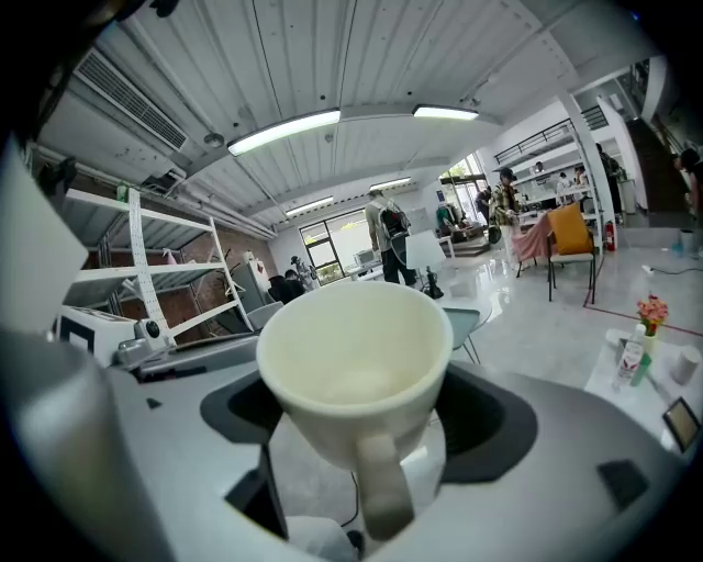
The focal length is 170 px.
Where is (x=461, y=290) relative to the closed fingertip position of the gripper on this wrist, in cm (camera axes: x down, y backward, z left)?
(-0.4, -62.8, -52.6)

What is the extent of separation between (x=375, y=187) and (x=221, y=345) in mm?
4470

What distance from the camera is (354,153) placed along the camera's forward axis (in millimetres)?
2674

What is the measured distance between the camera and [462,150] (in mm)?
3156

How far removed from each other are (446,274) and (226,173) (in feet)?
14.317

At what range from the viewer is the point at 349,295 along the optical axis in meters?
0.099

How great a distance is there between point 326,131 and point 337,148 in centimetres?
52.8

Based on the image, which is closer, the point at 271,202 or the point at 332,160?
the point at 332,160

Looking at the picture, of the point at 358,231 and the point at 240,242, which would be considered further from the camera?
the point at 358,231

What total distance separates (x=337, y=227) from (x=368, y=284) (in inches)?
193.85

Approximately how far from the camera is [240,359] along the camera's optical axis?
101 mm

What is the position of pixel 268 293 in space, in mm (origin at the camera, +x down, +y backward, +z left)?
(216, -2509, 1411)

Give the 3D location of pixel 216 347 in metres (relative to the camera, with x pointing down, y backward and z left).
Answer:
(0.048, -0.094, 0.099)

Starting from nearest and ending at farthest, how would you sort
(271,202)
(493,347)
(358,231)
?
1. (493,347)
2. (271,202)
3. (358,231)

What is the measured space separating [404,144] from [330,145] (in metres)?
1.599

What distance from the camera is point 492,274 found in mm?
2282

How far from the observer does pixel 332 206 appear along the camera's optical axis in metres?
4.641

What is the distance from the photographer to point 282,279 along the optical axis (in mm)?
2417

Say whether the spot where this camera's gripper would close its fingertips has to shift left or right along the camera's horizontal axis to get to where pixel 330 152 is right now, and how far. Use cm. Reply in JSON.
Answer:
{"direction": "left", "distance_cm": 43.3}

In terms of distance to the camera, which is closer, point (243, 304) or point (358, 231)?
point (243, 304)

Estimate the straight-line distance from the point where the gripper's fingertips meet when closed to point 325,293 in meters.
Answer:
0.048

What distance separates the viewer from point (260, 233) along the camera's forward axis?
3971 mm

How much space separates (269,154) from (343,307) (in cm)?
288.4

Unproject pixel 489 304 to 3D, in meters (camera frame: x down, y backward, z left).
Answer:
(0.099, -0.571, -0.546)

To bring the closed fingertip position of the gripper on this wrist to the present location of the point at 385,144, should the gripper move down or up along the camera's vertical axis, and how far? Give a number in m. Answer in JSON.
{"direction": "up", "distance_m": 2.639}

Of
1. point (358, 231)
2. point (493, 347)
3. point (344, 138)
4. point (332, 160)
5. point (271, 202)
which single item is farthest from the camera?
point (358, 231)

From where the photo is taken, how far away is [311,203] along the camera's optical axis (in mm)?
3602
